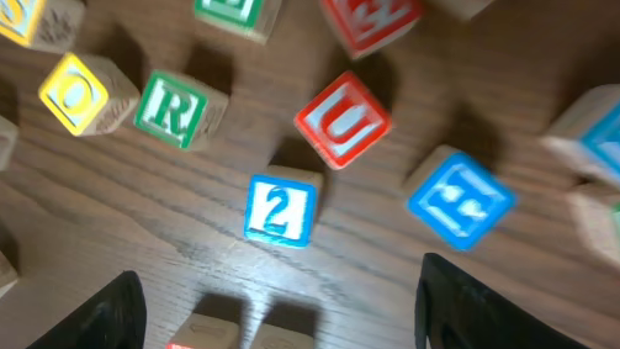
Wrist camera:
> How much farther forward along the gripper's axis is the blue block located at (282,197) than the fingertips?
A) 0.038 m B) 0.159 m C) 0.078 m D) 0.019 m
C
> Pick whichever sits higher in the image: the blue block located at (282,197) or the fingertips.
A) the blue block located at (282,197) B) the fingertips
A
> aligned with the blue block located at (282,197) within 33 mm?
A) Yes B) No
A
